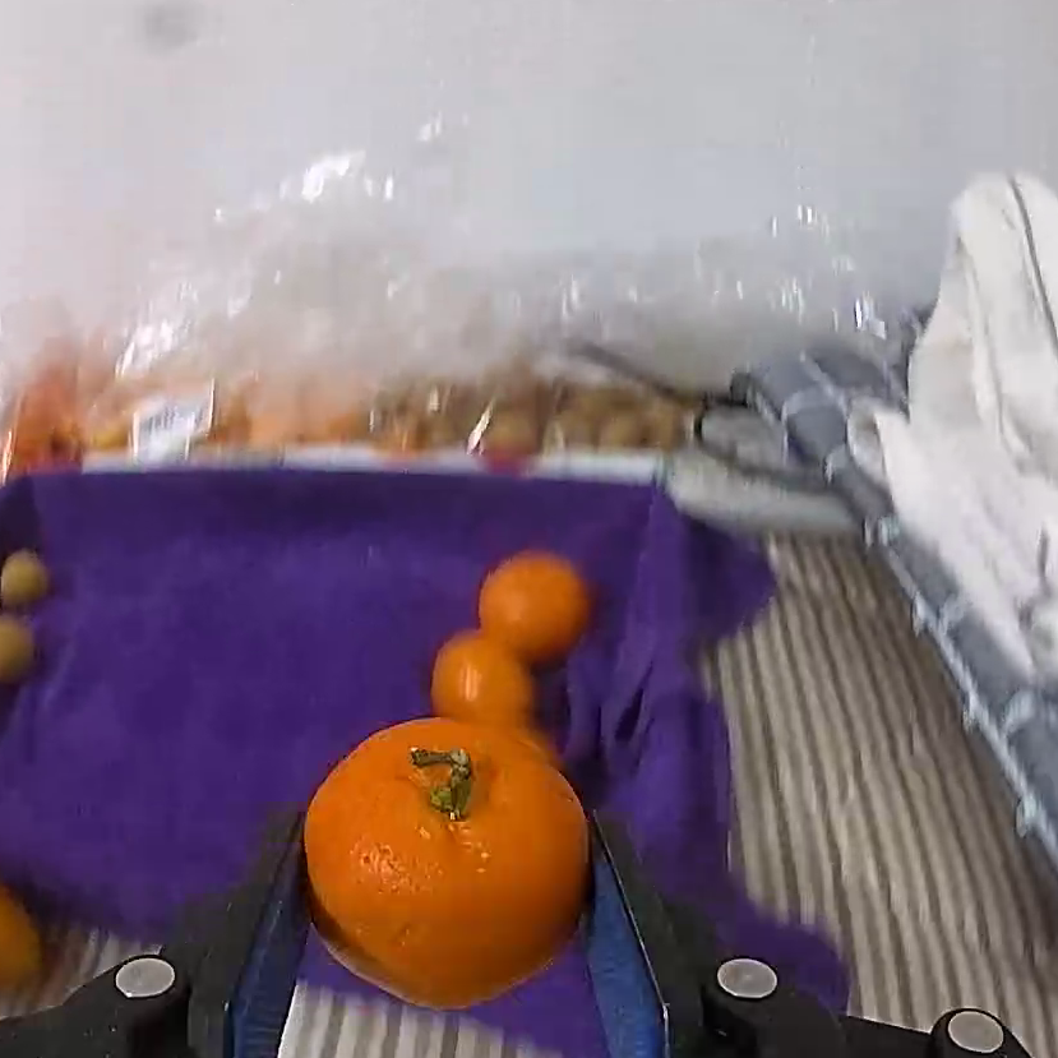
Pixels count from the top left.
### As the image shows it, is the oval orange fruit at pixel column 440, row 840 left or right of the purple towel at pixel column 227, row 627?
Right.

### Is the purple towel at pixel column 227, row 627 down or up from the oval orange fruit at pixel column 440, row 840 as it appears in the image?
Up.

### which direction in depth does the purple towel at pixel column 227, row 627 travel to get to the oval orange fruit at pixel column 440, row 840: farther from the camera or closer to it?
Closer.

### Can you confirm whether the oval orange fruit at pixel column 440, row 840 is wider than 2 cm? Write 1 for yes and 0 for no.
1

